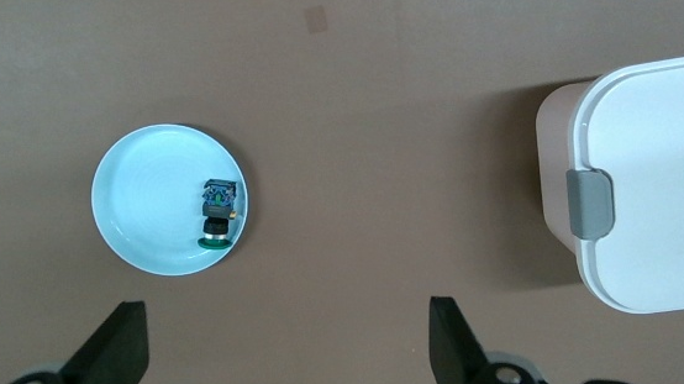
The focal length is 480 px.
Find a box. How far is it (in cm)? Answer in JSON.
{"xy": [652, 182], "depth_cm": 42.1}
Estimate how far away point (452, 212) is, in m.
0.585
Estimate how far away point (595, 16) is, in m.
0.556
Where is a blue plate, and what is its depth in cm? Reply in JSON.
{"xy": [145, 196], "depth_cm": 58.0}
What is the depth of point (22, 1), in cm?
55.5
